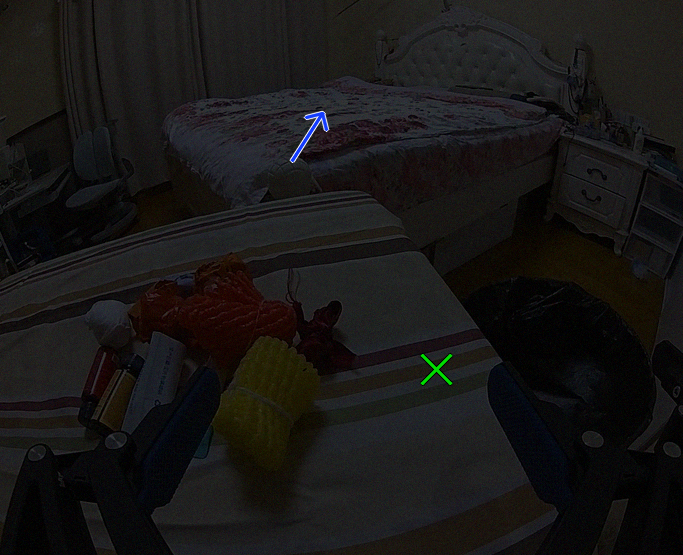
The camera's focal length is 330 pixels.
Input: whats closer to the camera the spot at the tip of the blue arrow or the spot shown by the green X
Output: the spot shown by the green X
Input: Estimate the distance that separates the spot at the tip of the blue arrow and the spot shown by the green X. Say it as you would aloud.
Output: one hundred nineteen centimetres
